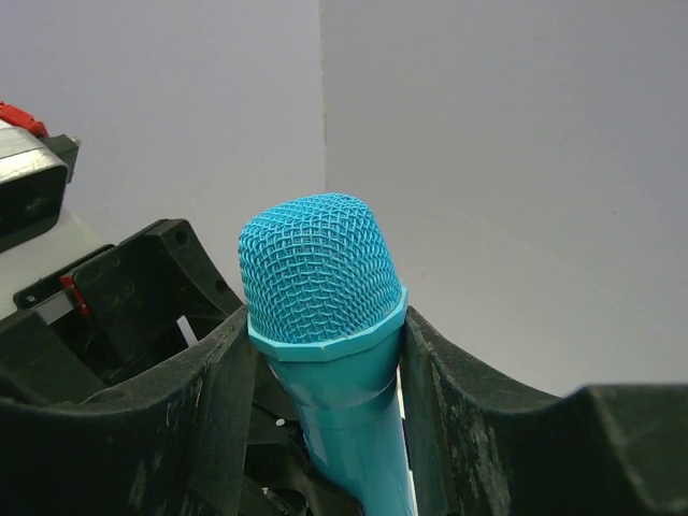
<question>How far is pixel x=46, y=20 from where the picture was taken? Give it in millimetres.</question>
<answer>375 mm.</answer>
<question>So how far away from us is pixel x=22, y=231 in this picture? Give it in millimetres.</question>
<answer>167 mm.</answer>
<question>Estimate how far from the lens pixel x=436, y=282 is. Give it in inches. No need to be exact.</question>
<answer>21 in.</answer>
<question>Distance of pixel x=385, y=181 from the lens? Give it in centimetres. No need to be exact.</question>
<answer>55 cm.</answer>
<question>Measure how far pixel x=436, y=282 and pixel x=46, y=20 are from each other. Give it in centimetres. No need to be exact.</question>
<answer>49 cm.</answer>
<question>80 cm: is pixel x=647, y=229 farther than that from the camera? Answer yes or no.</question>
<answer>No.</answer>
